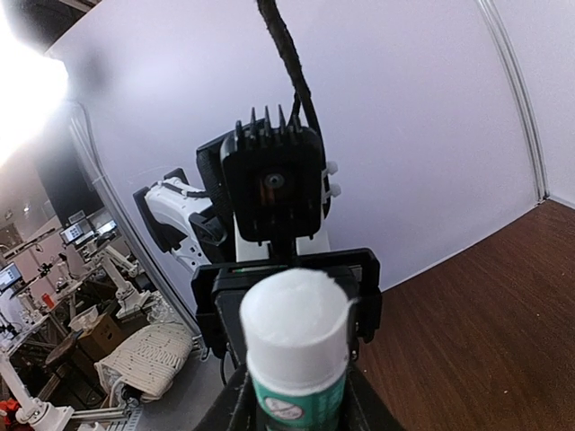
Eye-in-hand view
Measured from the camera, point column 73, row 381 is two thousand twelve millimetres away.
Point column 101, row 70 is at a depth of five hundred fifty-one millimetres.
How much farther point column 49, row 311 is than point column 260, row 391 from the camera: two thousand three hundred sixty-six millimetres.
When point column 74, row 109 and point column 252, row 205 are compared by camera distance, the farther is point column 74, row 109.
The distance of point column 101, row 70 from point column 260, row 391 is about seven hundred forty-six millimetres.
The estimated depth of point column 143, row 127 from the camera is five hundred ninety-six millimetres.
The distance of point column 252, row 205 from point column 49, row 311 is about three thousand six hundred fourteen millimetres.
